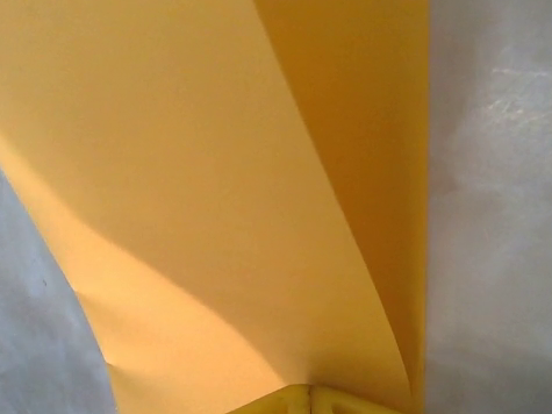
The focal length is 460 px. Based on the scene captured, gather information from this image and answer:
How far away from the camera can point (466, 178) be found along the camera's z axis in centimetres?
6.3

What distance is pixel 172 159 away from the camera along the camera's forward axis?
0.099 m

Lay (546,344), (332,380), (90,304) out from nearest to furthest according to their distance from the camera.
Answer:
(546,344), (332,380), (90,304)

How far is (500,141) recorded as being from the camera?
0.060 meters

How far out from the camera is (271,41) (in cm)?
7.7

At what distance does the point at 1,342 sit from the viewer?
8.02 inches

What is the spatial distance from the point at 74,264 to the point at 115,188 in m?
0.038

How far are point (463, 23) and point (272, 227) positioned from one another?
4.6 cm

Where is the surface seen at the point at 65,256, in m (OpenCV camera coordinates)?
(-0.064, 0.015, 0.142)

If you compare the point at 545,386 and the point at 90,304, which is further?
the point at 90,304

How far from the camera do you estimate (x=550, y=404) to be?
0.061 metres

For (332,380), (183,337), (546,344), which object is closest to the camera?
(546,344)

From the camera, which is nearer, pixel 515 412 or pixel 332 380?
pixel 515 412

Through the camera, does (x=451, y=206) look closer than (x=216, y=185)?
Yes

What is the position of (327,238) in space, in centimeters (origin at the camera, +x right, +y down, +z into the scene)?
(0.9, 0.6, 7.9)

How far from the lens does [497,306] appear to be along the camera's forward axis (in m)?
0.064

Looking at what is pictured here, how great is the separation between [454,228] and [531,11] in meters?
0.030

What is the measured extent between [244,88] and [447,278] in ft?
0.155

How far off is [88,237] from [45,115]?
34mm

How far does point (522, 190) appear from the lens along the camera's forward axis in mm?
59

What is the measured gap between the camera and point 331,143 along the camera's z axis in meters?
0.074

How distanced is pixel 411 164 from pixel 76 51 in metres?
0.085

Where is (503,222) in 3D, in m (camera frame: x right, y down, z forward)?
(0.032, 0.002, 0.061)
